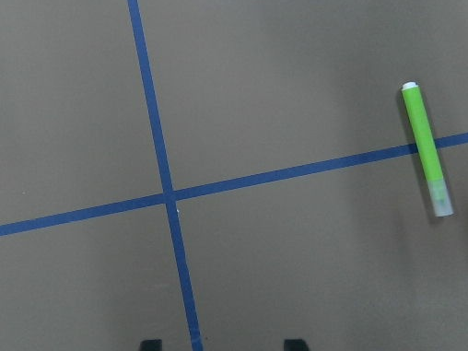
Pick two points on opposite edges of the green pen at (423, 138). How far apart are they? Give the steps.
Actual span ≈ 13.5 cm
Edges: (408, 82), (445, 216)
Span in the image = √((445 − 408)² + (216 − 82)²) = 139 px
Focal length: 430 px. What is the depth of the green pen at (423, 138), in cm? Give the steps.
Distance from the camera = focal length × actual span / span in the image = 430 × 13.5 / 139 = 41.8 cm
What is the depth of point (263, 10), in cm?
43.8
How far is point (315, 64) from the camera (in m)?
0.434
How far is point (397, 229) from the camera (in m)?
0.420
